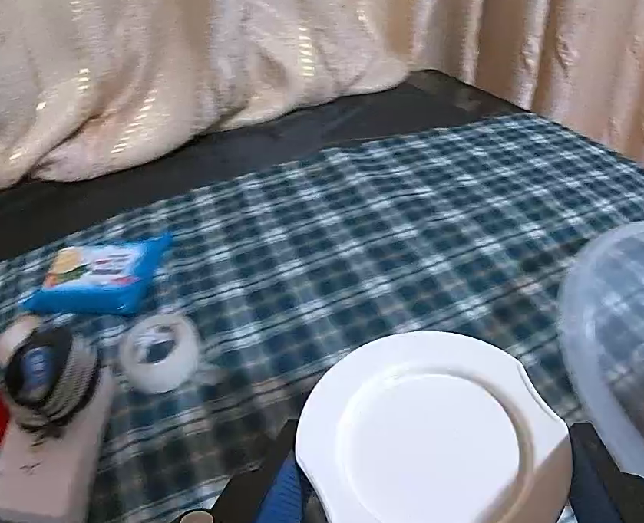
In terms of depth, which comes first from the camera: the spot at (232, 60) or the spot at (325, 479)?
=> From the camera's viewpoint, the closer of the spot at (232, 60) and the spot at (325, 479) is the spot at (325, 479).
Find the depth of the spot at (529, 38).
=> The spot at (529, 38) lies at roughly 53.8 centimeters from the camera.
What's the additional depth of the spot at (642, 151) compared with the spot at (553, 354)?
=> Subtracting the depth of the spot at (553, 354) from that of the spot at (642, 151) gives 65.9 centimeters.
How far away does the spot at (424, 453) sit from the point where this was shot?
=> From the viewpoint of this photo, the spot at (424, 453) is 9.4 centimeters away.
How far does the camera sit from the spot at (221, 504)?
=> The camera sees the spot at (221, 504) at a depth of 8.0 centimeters.
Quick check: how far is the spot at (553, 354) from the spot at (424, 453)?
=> The distance from the spot at (553, 354) to the spot at (424, 453) is 14.8 centimeters.
